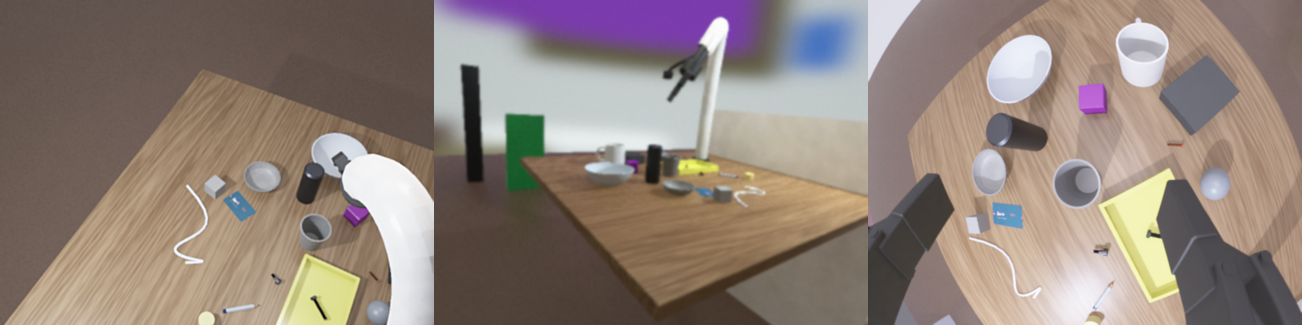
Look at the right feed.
From the wrist camera, does the cube seen at (1093, 99) show up left or right of the gripper?
right

Is the ball seen at (1214, 183) left or right of the gripper, and by how much?
right 0.220 m

Estimate the distance between the fingertips and the tray seen at (1133, 232).
about 0.321 m

How far off is the bolt seen at (1175, 145) from the hand's fingertips?
about 0.320 m

